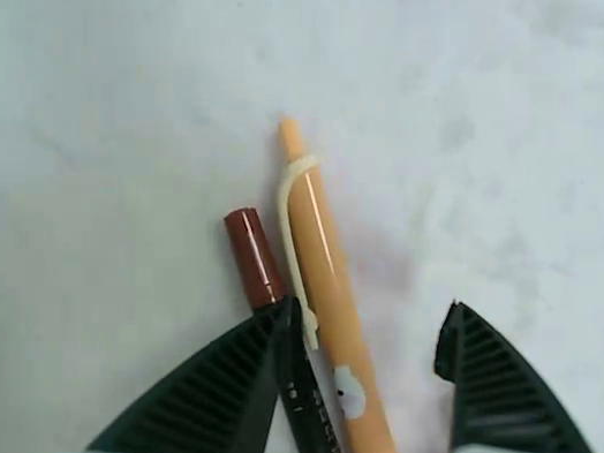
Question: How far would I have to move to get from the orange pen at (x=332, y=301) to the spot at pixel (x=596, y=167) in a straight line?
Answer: 8.3 cm

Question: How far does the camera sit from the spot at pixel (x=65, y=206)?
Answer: 15.0 cm

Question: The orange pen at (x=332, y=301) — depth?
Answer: 14.1 cm

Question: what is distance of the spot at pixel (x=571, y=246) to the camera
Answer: 14.5 cm

